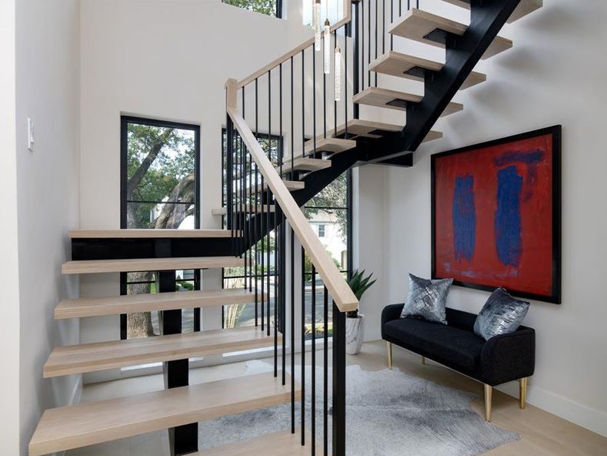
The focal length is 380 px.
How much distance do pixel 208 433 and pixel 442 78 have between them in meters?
2.92

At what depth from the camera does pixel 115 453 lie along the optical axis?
2.32m

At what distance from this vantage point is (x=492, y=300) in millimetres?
2951

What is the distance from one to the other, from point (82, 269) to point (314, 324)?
53.8 inches

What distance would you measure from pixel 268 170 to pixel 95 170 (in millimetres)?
2172

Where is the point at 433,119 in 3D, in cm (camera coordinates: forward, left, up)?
(287, -99, 82)

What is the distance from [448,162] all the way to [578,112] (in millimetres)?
1185

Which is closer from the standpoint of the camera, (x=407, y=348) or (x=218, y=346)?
(x=218, y=346)

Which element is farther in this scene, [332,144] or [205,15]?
[205,15]

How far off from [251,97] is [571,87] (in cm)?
279

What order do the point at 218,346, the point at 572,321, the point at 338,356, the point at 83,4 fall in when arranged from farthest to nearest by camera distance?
the point at 83,4, the point at 572,321, the point at 218,346, the point at 338,356

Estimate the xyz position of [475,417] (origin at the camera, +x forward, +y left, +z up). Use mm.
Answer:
(2667, -1214, -1340)

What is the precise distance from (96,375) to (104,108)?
2.31 meters

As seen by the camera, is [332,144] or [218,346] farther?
[332,144]

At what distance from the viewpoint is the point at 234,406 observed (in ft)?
5.36

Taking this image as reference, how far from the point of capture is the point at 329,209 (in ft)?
14.8

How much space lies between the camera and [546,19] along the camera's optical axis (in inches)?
112

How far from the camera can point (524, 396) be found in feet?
9.21

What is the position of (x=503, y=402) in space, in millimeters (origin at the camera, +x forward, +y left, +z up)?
(2917, -1551, -1350)

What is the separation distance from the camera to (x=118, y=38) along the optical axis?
3.43m

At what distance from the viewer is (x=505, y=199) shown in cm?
309

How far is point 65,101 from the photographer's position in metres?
2.58

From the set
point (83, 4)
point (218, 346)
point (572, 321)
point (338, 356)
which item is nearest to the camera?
point (338, 356)
